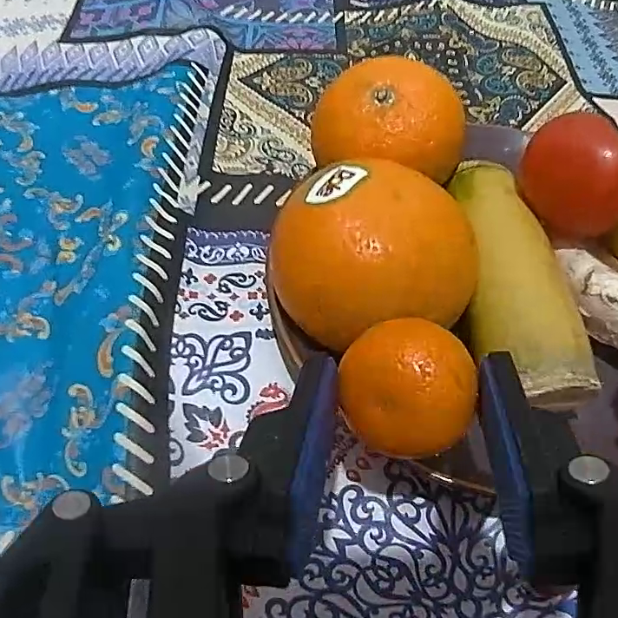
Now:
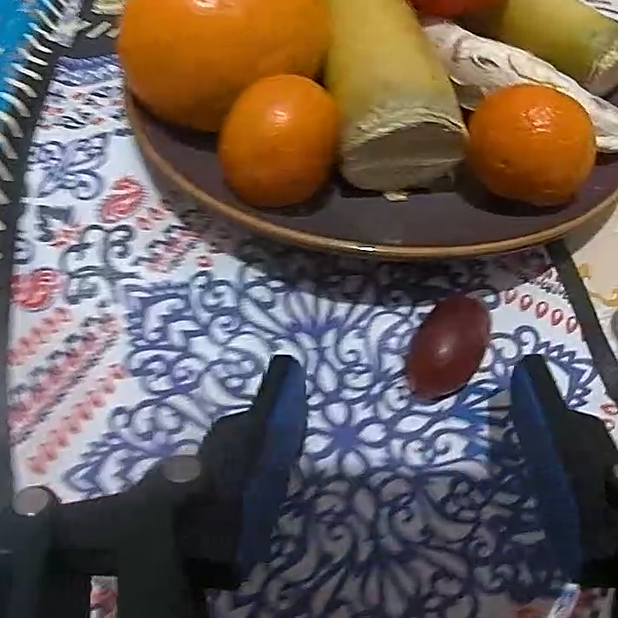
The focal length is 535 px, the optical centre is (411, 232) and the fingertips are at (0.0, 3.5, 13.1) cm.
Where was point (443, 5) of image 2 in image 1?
[574, 230]
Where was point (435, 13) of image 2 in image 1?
[565, 235]
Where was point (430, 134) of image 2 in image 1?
[571, 393]
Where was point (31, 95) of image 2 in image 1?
[163, 276]
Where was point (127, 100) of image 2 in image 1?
[271, 304]
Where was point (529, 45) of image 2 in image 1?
out of view
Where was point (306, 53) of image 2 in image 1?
[457, 302]
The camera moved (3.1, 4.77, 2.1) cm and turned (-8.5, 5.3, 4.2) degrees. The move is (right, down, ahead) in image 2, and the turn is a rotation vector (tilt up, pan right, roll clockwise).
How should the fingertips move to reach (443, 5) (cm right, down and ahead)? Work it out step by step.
Same point in image 1: (574, 230)
Lens distortion: too large to triangulate
Depth ≈ 17.9 cm
Right of the camera ≈ 1.1 cm
Down from the camera ≈ -8.1 cm
Offset = (right, down, depth) − fingertips = (1.1, -8.1, 17.9) − (0.0, 3.5, 13.1) = (1.1, -11.6, 4.8) cm
Between the fingers? no
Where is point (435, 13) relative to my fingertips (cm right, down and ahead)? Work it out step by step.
Same point in image 1: (565, 235)
Lens distortion: too large to triangulate
Depth ≈ 18.2 cm
Right of the camera ≈ 0.8 cm
Down from the camera ≈ -7.9 cm
Offset = (right, down, depth) − fingertips = (0.8, -7.9, 18.2) − (0.0, 3.5, 13.1) = (0.8, -11.4, 5.1) cm
Between the fingers? no
